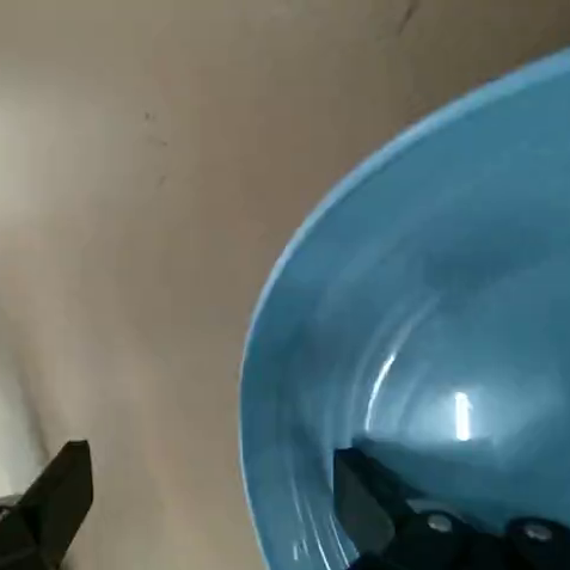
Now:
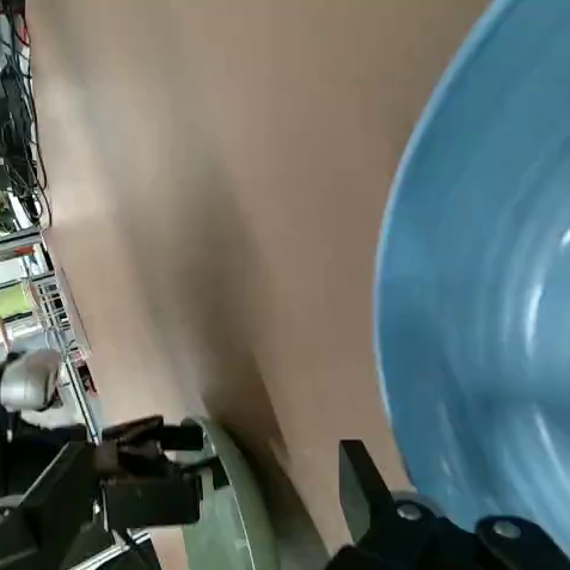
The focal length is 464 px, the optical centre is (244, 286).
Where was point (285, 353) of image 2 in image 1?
[45, 373]
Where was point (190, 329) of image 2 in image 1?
[7, 352]
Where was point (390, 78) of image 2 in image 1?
[59, 263]
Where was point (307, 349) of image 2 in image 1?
[52, 372]
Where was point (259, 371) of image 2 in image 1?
[38, 383]
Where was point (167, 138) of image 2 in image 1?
out of view
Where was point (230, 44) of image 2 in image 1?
[14, 208]
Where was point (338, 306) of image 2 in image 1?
[58, 352]
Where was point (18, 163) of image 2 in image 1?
out of view
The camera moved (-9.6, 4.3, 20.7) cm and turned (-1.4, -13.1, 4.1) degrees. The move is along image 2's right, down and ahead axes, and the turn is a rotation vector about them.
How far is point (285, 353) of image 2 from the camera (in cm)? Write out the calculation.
In image 1: (45, 373)
Lens distortion: small
With the camera's turn undone = (45, 373) rotated by (1.4, 13.1, -4.1) degrees = (167, 365)
Disparity in x = 167 - 285 = -118 px
Pixels from centre = 167 - 244 = -77 px
Depth = (focal length * move right - pixels from centre * move ahead) / disparity = (464 * (-9.6) - (-77) * 20.7) / (-118) = (-4454.4 - (-1593.9)) / (-118) = -2860.5 / (-118) = 24.2 cm
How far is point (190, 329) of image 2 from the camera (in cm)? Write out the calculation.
In image 1: (7, 352)
Lens distortion: small
With the camera's turn undone = (7, 352) rotated by (1.4, 13.1, -4.1) degrees = (133, 347)
Disparity in x = 133 - 190 = -57 px
Pixels from centre = 133 - 244 = -111 px
Depth = (focal length * move right - pixels from centre * move ahead) / disparity = (464 * (-9.6) - (-111) * 20.7) / (-57) = (-4454.4 - (-2297.7)) / (-57) = -2156.7 / (-57) = 37.8 cm
